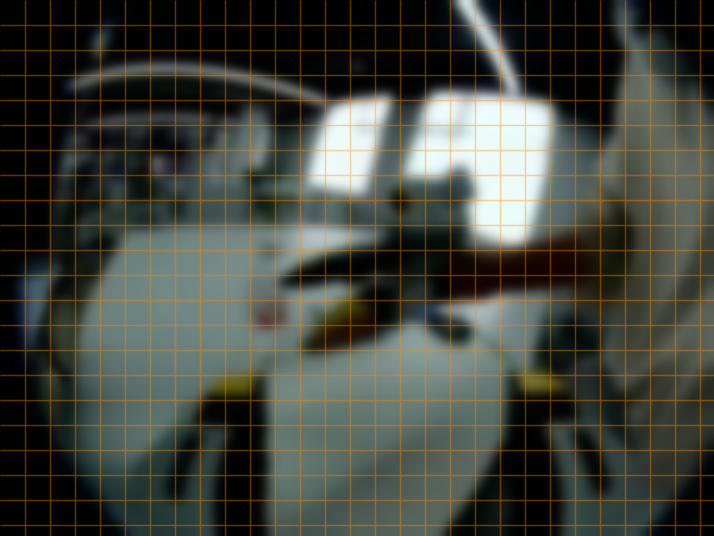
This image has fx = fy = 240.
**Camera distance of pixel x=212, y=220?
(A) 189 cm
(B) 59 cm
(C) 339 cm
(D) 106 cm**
(D)

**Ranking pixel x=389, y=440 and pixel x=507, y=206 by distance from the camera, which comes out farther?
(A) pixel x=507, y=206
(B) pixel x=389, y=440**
(A)

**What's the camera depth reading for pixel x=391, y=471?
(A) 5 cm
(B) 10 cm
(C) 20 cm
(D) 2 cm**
(C)

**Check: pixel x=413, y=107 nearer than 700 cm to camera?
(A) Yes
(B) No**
(A)

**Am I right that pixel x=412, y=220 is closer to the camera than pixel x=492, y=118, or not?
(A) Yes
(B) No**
(A)

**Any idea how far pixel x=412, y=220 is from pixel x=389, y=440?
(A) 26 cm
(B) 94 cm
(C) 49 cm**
(A)

